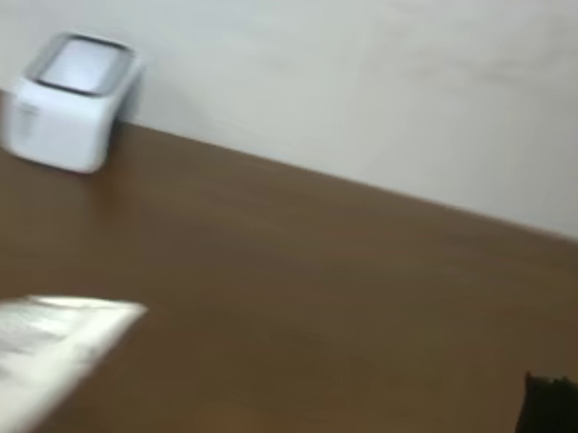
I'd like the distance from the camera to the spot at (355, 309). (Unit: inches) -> 17.9 inches
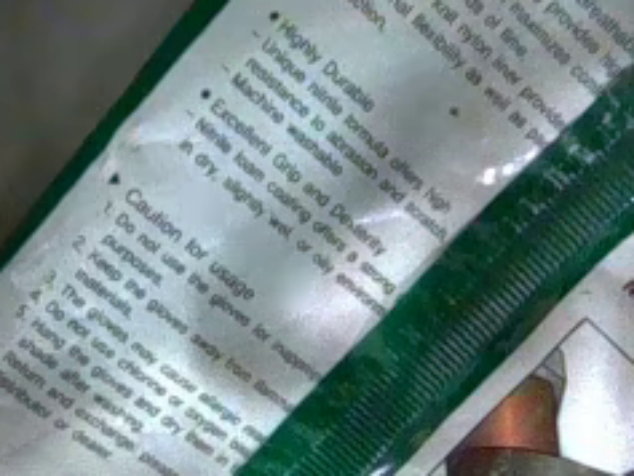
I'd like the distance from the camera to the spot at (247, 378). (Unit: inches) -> 5.4 inches
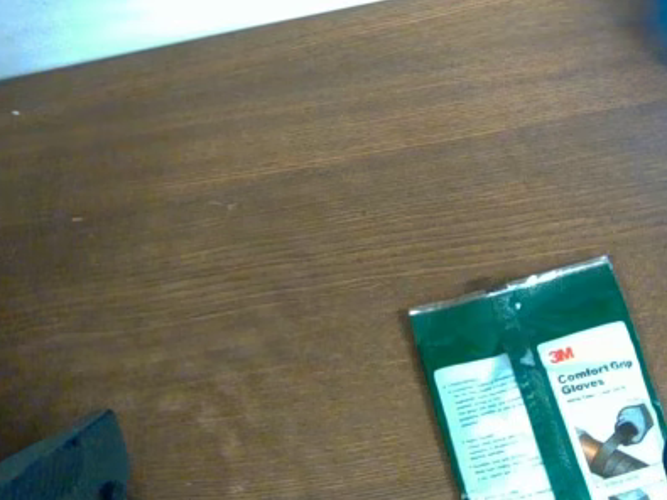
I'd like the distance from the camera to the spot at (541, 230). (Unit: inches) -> 15.1 inches
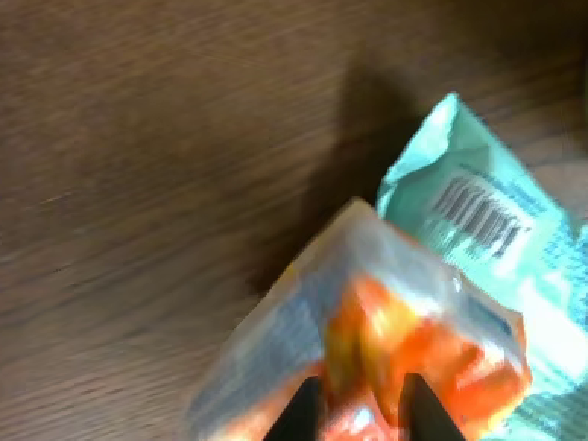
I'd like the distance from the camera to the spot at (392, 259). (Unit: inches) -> 3.9 inches
